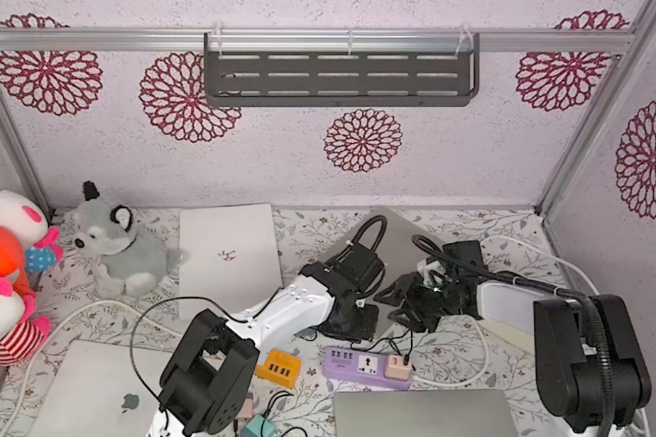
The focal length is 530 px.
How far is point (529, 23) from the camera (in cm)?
94.3
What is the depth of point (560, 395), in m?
0.560
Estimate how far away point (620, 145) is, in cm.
103.0
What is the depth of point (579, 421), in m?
0.560
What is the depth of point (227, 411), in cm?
62.4
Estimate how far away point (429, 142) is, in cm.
114.6
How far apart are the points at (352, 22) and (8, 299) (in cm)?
75.0
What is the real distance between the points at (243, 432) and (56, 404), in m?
0.336
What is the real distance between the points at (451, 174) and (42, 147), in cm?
91.3
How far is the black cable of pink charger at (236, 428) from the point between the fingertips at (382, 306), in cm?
36.4
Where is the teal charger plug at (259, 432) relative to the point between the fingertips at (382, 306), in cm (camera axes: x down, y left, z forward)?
19.2, 23.5, -16.5
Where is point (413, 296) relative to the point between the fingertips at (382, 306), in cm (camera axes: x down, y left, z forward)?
-2.7, -3.5, -9.7
